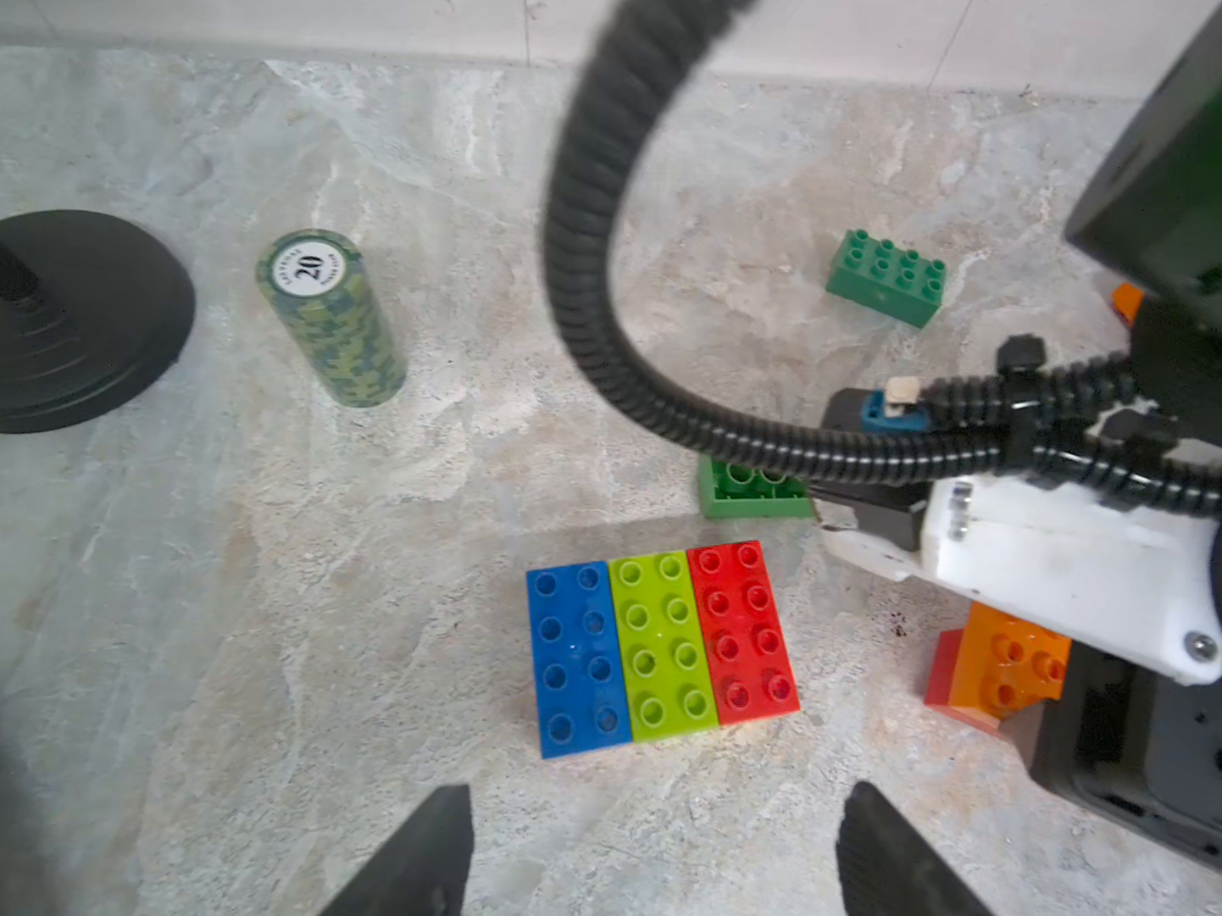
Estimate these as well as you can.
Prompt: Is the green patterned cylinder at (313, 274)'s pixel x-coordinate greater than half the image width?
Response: no

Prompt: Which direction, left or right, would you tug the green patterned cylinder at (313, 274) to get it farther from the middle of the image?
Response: left

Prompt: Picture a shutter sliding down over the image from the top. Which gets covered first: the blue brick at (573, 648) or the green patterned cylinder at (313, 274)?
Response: the green patterned cylinder

